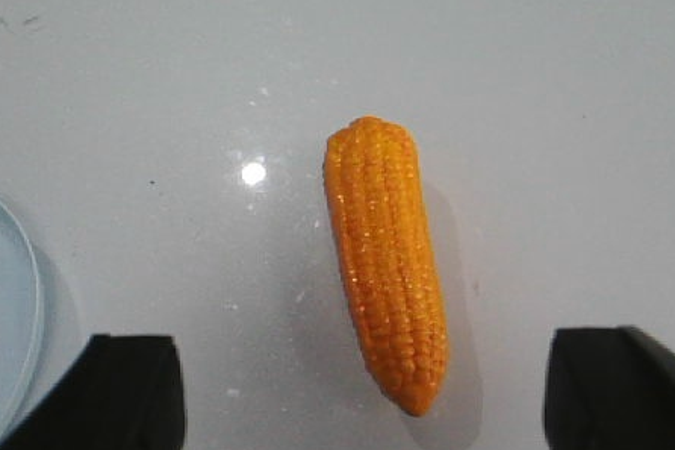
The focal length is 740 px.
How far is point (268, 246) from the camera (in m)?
0.38
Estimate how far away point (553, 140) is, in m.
0.38
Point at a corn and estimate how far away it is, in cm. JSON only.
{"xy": [371, 171], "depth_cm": 33.3}
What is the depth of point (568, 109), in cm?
38.1
